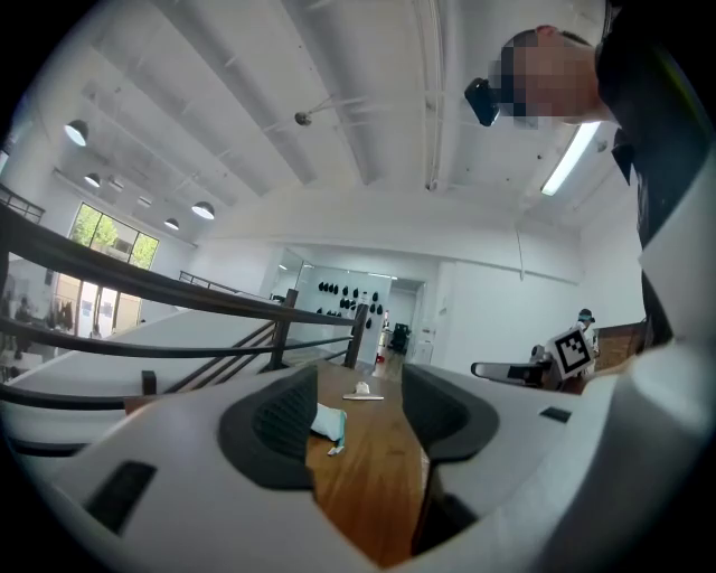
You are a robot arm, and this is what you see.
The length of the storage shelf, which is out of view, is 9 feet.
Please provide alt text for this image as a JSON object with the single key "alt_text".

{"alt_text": "Fisheye view between two dark gripper jaws above a wooden surface, with a railing and a white-walled interior beyond."}

Is the pouch at pixel (329, 422) or is point (321, 387) the farther one from the camera?

point (321, 387)

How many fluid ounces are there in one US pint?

16 fluid ounces

How far is point (395, 318) from me, looking through this camera in feet? No need to be exact.

21

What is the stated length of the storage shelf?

9 feet

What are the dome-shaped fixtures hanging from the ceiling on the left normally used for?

They are normally used to light a room.

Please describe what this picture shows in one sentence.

A wide-angle view from a gripper shows a wooden surface with a few small items on it, a dark railing to the left, and a person wearing a head-mounted device at the upper right of a bright, white-walled room.

What's the distance to point (292, 302) from the camera position in feet? No need to be exact.

9

